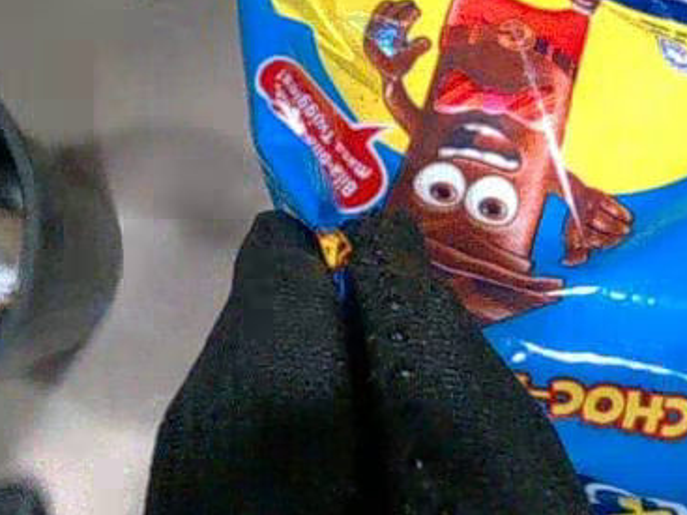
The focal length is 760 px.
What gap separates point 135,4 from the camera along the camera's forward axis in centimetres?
67.9

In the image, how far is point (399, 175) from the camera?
4.21 inches

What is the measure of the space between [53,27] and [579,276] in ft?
2.248

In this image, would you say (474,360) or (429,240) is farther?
(429,240)

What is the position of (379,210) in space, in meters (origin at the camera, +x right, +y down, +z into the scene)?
(0.004, -0.006, 0.099)

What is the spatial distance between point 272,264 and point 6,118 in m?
0.401

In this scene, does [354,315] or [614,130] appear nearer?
[354,315]

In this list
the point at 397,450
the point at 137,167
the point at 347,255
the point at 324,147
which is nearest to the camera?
the point at 397,450

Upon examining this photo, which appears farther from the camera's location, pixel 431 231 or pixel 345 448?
pixel 431 231

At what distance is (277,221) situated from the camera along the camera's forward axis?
96mm

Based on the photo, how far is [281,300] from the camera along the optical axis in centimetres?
7.2

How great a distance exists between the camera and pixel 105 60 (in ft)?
2.224

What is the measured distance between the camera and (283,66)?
0.107 m

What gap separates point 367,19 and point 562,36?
0.030 metres

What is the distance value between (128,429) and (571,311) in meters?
0.630

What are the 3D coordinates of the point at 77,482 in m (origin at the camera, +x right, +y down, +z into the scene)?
(-0.239, 0.201, 0.678)

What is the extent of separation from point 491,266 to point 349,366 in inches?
1.74

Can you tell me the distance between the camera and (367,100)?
10.8 cm

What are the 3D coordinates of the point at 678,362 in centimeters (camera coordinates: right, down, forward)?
(4.5, 1.4, 10.9)

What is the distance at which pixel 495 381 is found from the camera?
6.7 cm

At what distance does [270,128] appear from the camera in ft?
0.346

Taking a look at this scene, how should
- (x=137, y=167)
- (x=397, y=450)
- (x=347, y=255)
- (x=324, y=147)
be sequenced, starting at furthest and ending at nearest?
(x=137, y=167)
(x=324, y=147)
(x=347, y=255)
(x=397, y=450)

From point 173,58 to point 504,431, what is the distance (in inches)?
26.30
